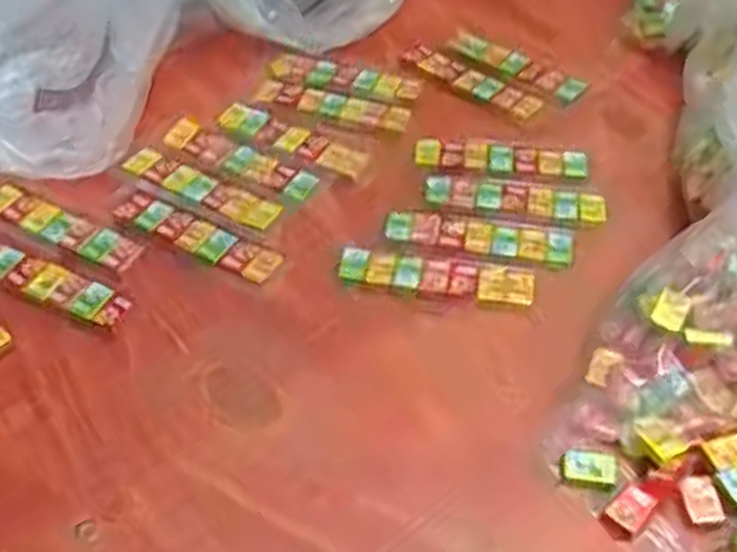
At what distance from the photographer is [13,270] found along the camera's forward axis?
0.510 metres

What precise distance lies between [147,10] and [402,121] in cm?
20.0

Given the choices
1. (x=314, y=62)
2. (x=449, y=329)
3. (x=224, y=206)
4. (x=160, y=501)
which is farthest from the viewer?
(x=314, y=62)

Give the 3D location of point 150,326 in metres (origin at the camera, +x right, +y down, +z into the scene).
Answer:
(-0.128, 0.030, 0.487)

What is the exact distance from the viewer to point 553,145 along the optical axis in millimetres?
612

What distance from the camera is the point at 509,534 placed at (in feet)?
1.372

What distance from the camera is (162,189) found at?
22.17 inches

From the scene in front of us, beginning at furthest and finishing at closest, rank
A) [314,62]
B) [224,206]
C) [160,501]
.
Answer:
[314,62] > [224,206] > [160,501]

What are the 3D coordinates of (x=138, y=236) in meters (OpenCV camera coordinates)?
(-0.147, -0.025, 0.534)

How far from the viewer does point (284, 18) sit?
0.667 metres

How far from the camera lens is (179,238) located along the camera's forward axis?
1.744 ft

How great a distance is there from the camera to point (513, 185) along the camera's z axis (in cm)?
57.6

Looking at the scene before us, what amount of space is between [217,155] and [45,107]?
0.124 meters

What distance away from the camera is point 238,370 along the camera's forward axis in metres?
0.479

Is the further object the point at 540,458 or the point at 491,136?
the point at 491,136

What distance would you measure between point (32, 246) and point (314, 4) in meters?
0.304

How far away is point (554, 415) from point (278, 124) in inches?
11.28

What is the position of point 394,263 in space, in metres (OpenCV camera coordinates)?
(0.016, -0.007, 0.520)

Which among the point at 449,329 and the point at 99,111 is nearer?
the point at 449,329

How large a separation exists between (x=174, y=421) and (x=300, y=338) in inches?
3.53

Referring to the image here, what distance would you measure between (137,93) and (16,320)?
0.192 meters

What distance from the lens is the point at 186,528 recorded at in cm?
41.6

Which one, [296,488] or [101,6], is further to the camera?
[101,6]
